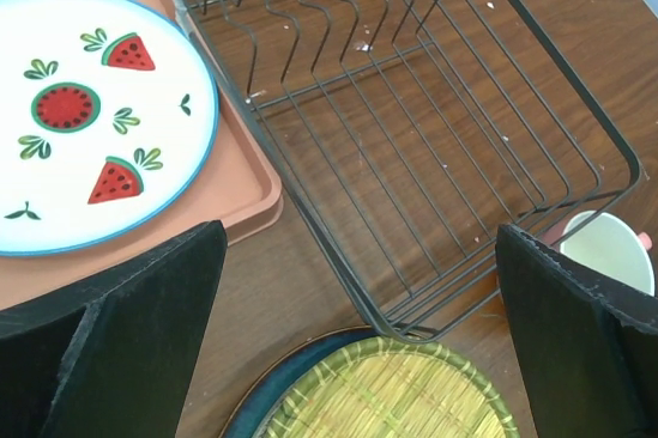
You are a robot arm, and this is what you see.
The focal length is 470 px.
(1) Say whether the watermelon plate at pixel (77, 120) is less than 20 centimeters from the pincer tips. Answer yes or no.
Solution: No
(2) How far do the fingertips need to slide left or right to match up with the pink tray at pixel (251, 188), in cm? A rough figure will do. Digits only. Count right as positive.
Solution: -9
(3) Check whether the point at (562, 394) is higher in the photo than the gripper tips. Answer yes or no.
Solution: No
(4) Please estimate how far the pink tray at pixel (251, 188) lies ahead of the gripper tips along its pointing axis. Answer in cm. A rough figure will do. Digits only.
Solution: 14
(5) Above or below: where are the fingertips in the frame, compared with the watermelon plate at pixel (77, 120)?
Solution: Below
